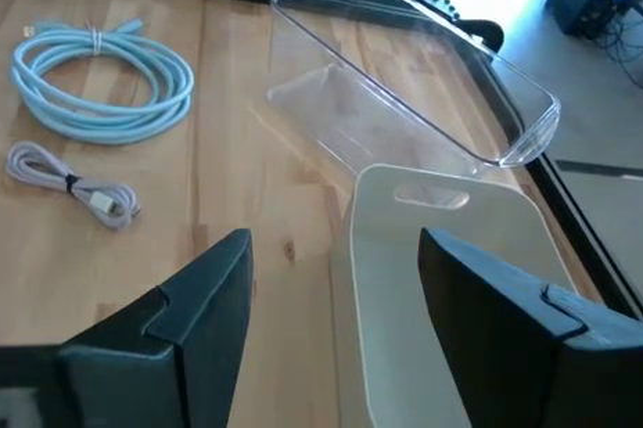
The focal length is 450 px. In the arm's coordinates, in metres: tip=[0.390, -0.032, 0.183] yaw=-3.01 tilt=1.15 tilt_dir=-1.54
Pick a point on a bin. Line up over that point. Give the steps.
Bin: at (397, 290)
Where the gripper would land: below the picture
Gap right in the picture ≈ 0.101 m
Gap up in the picture ≈ 0.113 m
Picture right, in the arm's axes = (cos(yaw), sin(yaw)) = (cos(-3.01), sin(-3.01)) = (-0.991, -0.131)
Picture up, in the arm's axes = (-sin(yaw), cos(yaw)) = (0.131, -0.991)
Move = gap right * picture right + gap up * picture up = 0.101 * (-0.991, -0.131) + 0.113 * (0.131, -0.991) = (-0.085, -0.125) m
Target = tip + move = (0.390, -0.032) + (-0.085, -0.125) = (0.305, -0.157) m
Length of the move = sqrt((-0.085)^2 + (-0.125)^2) = 0.151 m
Already lined up (within 0.02 m)? 0.151 >= 0.02, so no
